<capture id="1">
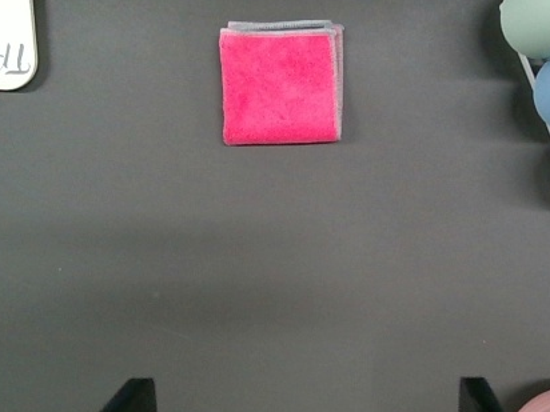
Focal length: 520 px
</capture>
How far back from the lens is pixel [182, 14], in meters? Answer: approx. 0.54 m
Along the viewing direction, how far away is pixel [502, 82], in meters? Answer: approx. 0.52 m
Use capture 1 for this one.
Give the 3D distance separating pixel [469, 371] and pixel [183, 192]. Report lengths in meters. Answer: approx. 0.39 m
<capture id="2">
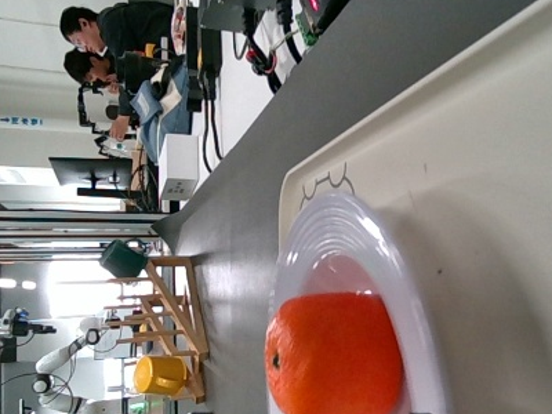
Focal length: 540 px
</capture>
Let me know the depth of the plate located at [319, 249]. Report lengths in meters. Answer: approx. 0.30 m
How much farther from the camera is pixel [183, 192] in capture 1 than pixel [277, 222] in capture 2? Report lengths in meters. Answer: 0.09 m
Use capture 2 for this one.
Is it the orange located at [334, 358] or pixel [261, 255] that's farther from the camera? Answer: pixel [261, 255]
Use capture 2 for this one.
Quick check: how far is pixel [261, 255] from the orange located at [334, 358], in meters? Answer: approx. 0.32 m
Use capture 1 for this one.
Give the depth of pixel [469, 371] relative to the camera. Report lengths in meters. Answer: approx. 0.59 m
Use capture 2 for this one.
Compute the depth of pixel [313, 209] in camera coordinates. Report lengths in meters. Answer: approx. 0.29 m
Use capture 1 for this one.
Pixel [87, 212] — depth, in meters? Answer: approx. 0.60 m
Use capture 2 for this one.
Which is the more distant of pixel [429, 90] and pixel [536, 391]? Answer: pixel [429, 90]
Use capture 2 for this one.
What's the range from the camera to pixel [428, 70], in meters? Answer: approx. 0.25 m
